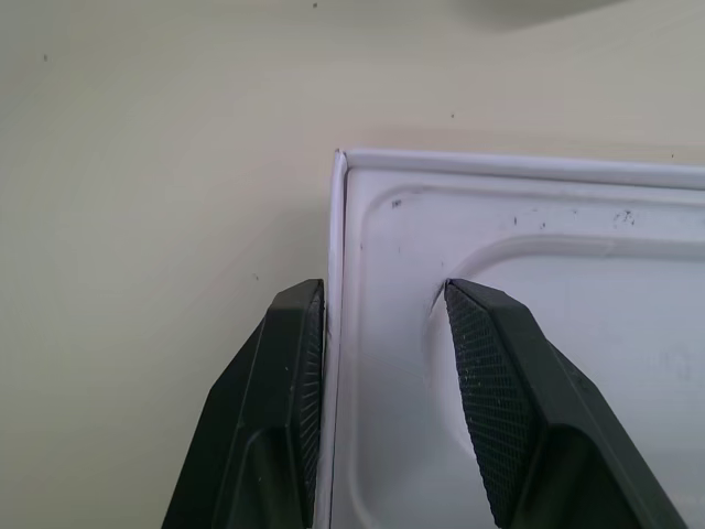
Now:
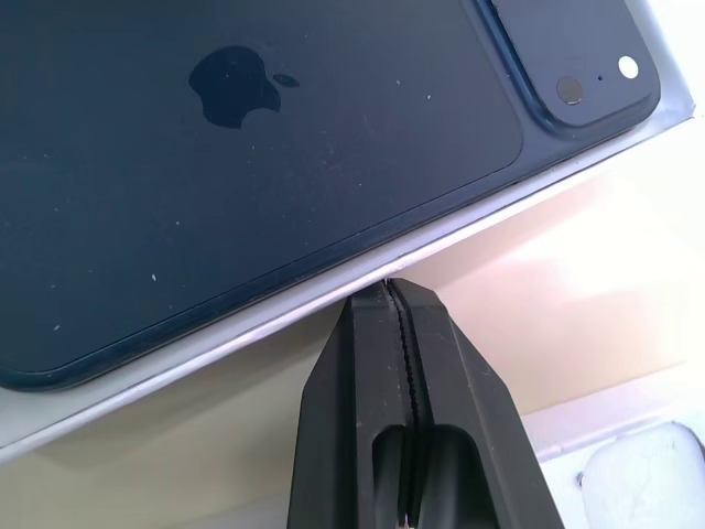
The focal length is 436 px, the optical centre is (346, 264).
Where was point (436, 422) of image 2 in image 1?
moved
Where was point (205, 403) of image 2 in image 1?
out of view
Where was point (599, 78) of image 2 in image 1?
out of view
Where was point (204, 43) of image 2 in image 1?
out of view
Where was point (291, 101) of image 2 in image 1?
out of view
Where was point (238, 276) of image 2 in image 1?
out of view
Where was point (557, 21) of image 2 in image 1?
out of view
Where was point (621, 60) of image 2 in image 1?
out of view
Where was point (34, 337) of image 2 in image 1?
out of view
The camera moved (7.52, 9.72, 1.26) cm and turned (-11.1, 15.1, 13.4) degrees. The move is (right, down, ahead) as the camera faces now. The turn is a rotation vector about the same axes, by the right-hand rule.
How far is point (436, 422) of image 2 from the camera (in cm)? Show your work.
In image 1: it moved, so can't triangulate
Estimated depth ~ 5.8 cm
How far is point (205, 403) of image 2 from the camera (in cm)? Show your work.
In image 1: out of view, so can't triangulate
Estimated depth ~ 9.8 cm
